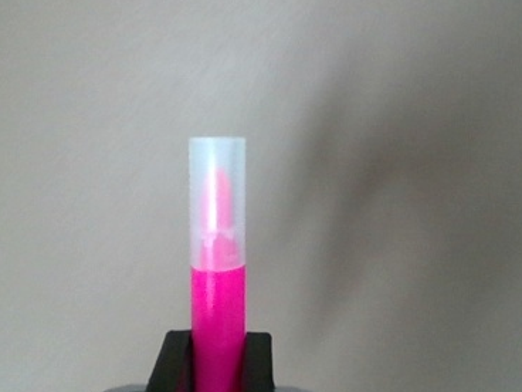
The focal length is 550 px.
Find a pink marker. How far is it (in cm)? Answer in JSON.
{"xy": [216, 158], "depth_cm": 14.6}
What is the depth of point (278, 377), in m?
0.334
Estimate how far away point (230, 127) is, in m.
0.314
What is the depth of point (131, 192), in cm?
32.5
